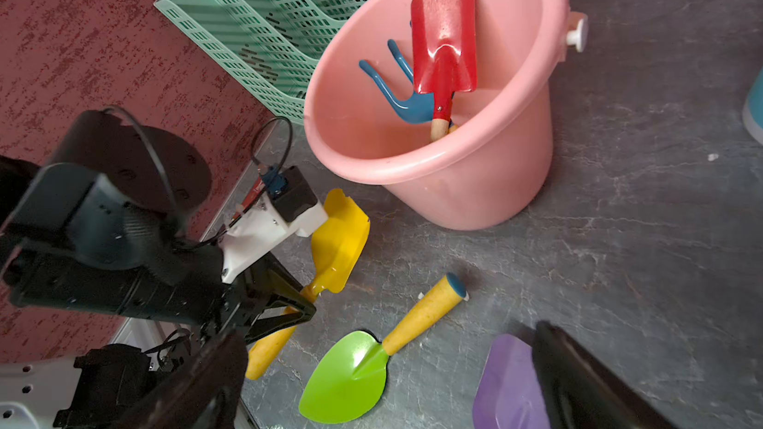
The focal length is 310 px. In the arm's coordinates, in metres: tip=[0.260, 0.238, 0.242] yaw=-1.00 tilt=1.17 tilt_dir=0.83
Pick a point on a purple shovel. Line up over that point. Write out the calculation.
Purple shovel: at (512, 426)
Where the gripper would land: (528, 391)
Offset right in the image ≈ -0.019 m
Offset up in the image ≈ -0.021 m
Image right, in the arm's axes = (cos(yaw), sin(yaw)) = (cos(-1.00), sin(-1.00)) = (0.540, -0.841)
Image up, in the arm's axes = (-sin(yaw), cos(yaw)) = (0.841, 0.540)
Move = offset right · image right + offset up · image up = -0.019 · (0.540, -0.841) + (-0.021) · (0.841, 0.540) = (-0.028, 0.005) m
Goal = tip + move = (0.260, 0.238) + (-0.028, 0.005) = (0.232, 0.243) m
Length of the move = √((-0.028)² + 0.005²) = 0.028 m
Lined up before the move (within 0.02 m)? 0.028 ≥ 0.02, so no
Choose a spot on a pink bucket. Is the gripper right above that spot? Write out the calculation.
Pink bucket: at (472, 178)
Where the gripper would land: (528, 391)
Offset right in the image ≈ 0.012 m, after correcting for the viewing angle (in raw pixels, the point is left of the landing spot)
Offset up in the image ≈ 0.115 m
Image right, in the arm's axes = (cos(yaw), sin(yaw)) = (cos(-1.00), sin(-1.00)) = (0.540, -0.841)
Image up, in the arm's axes = (-sin(yaw), cos(yaw)) = (0.841, 0.540)
Move = offset right · image right + offset up · image up = 0.012 · (0.540, -0.841) + 0.115 · (0.841, 0.540) = (0.103, 0.052) m
Goal = tip + move = (0.260, 0.238) + (0.103, 0.052) = (0.363, 0.290) m
Length of the move = √(0.103² + 0.052²) = 0.115 m
Lined up (within 0.02 m)? 0.115 ≥ 0.02, so no
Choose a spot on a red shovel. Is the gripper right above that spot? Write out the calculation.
Red shovel: at (444, 16)
Where the gripper would land: (528, 391)
Offset right in the image ≈ 0.019 m, after correcting for the viewing angle (in raw pixels, the point is left of the landing spot)
Offset up in the image ≈ 0.273 m
Image right, in the arm's axes = (cos(yaw), sin(yaw)) = (cos(-1.00), sin(-1.00)) = (0.540, -0.841)
Image up, in the arm's axes = (-sin(yaw), cos(yaw)) = (0.841, 0.540)
Move = offset right · image right + offset up · image up = 0.019 · (0.540, -0.841) + 0.273 · (0.841, 0.540) = (0.240, 0.131) m
Goal = tip + move = (0.260, 0.238) + (0.240, 0.131) = (0.500, 0.369) m
Length of the move = √(0.240² + 0.131²) = 0.273 m
Lined up (within 0.02 m)? 0.273 ≥ 0.02, so no
